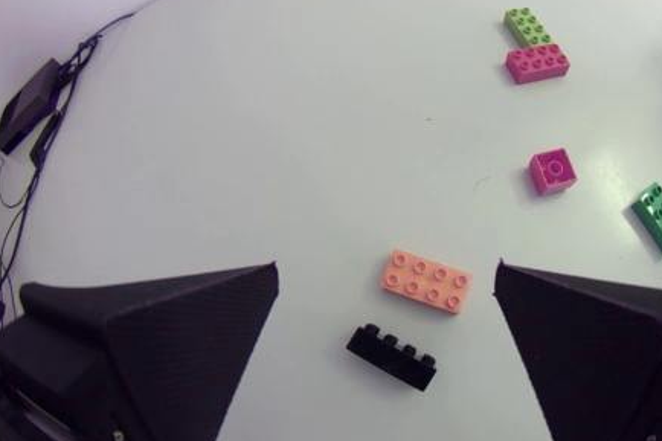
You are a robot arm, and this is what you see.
### Estimate the actual length of the orange brick. [cm] A rough figure will do. Number only.
6

### Before I do anything, I need to know how wide the orange brick is. [cm] A rough figure will do. Number only.
3

